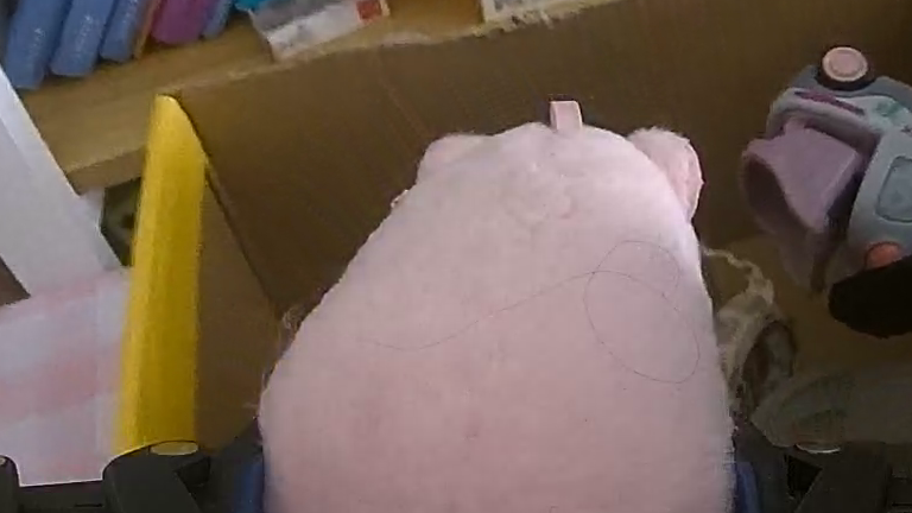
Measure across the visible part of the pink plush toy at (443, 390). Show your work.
Actual span ≈ 6.2 cm
Opposite edges: (263, 397), (722, 381)
Span in pixels = √((722 - 263)² + (397 - 381)²) = 459 px
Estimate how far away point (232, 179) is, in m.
0.247
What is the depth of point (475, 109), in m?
0.248
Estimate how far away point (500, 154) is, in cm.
13.9
